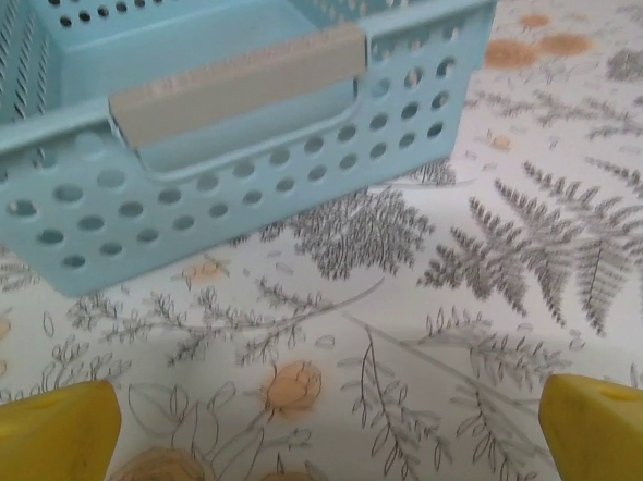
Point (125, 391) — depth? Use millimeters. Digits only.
152

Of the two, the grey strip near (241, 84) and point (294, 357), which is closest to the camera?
grey strip near (241, 84)

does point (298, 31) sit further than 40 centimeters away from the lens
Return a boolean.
False

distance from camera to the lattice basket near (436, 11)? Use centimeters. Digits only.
13.8

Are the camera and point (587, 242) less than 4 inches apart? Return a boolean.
False

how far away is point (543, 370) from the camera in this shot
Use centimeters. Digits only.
14.1

